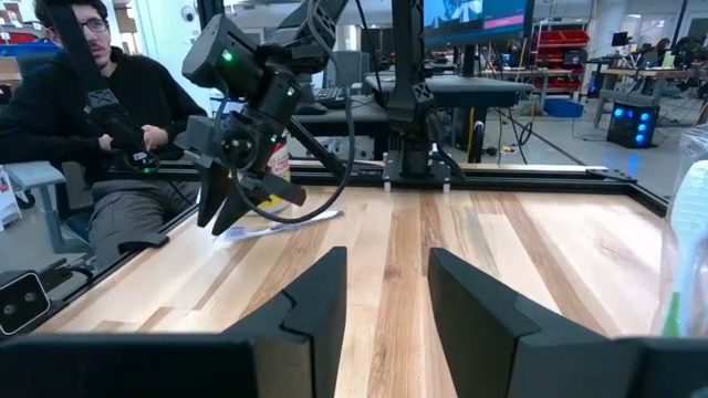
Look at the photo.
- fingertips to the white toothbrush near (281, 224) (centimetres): 44
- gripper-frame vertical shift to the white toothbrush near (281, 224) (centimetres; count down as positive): 17
